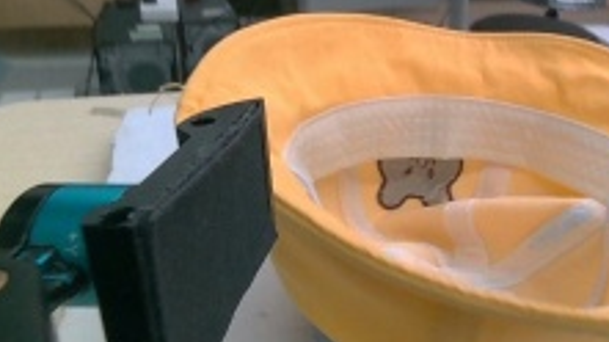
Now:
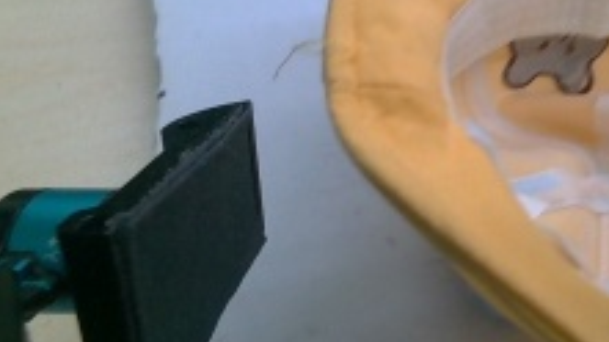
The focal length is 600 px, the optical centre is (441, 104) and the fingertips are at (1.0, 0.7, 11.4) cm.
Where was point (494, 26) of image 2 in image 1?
[353, 141]
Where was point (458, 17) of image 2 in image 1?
[313, 122]
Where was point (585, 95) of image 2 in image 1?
[438, 205]
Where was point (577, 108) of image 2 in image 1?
[431, 215]
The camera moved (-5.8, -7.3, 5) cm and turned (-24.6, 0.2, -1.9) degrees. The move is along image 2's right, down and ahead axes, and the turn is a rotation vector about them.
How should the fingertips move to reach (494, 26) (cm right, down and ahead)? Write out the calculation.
In image 1: (353, 141)
Lens distortion: small
Without the rotation = (353, 141) rotated by (24.6, -0.2, 1.9) degrees = (348, -131)
Shift in y = -131 − 26 = -157 px
Pixels from centre = -131 − 104 = -235 px
Depth = (focal length × move down − pixels from centre × move ahead) ÷ shift = (600 × (-7.3) − (-235) × 5) ÷ (-157) = (-4380 − (-1175)) ÷ (-157) = -3205 ÷ (-157) = 20.4 cm
Right of the camera = (x − centre x) × depth ÷ focal length = (494 − 441) × 20.4 ÷ 600 = 1.8 cm
Down from the camera = (y − centre y) × depth ÷ focal length = (26 − 104) × 20.4 ÷ 600 = -2.7 cm
From the fingertips = (right, down, depth) − fingertips = (1.8, -2.7, 20.4) − (1.0, 0.7, 11.4) = (0.8, -3.4, 9.0) cm
Would closing now pinch that exact spot? no
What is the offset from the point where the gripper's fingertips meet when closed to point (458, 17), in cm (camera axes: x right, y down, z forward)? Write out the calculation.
In image 1: (313, 122)
Lens distortion: small
Without the rotation = (313, 122) rotated by (24.6, -0.2, 1.9) degrees = (304, -154)
Shift in y = -154 − 17 = -171 px
Pixels from centre = -154 − 104 = -258 px
Depth = (focal length × move down − pixels from centre × move ahead) ÷ shift = (600 × (-7.3) − (-258) × 5) ÷ (-171) = (-4380 − (-1290)) ÷ (-171) = -3090 ÷ (-171) = 18.1 cm
Right of the camera = (x − centre x) × depth ÷ focal length = (458 − 441) × 18.1 ÷ 600 = 0.5 cm
Down from the camera = (y − centre y) × depth ÷ focal length = (17 − 104) × 18.1 ÷ 600 = -2.6 cm
From the fingertips = (right, down, depth) − fingertips = (0.5, -2.6, 18.1) − (1.0, 0.7, 11.4) = (-0.5, -3.3, 6.7) cm
Would closing now pinch that exact spot? no
